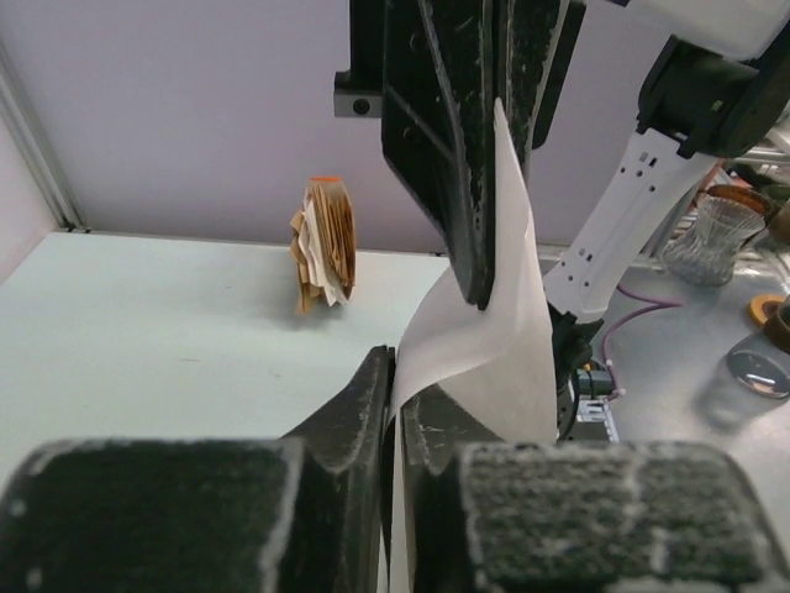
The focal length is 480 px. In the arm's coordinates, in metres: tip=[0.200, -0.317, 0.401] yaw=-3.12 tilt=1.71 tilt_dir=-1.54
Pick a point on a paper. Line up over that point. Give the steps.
Paper: at (489, 357)
Going straight down, the gripper lands: below the image
Gap right in the image ~ 0.022 m
Gap up in the image ~ -0.021 m, after correcting for the viewing angle (in raw pixels, the point is above the landing spot)
Image right, in the arm's axes = (cos(yaw), sin(yaw)) = (cos(-3.12), sin(-3.12)) = (-1.000, -0.022)
Image up, in the arm's axes = (-sin(yaw), cos(yaw)) = (0.022, -1.000)
Move = gap right * image right + gap up * image up = 0.022 * (-1.000, -0.022) + (-0.021) * (0.022, -1.000) = (-0.022, 0.021) m
Goal = tip + move = (0.200, -0.317) + (-0.022, 0.021) = (0.178, -0.296) m
Length of the move = sqrt((-0.022)**2 + 0.021**2) = 0.030 m
Already lined up (within 0.02 m)? 0.030 >= 0.02, so no
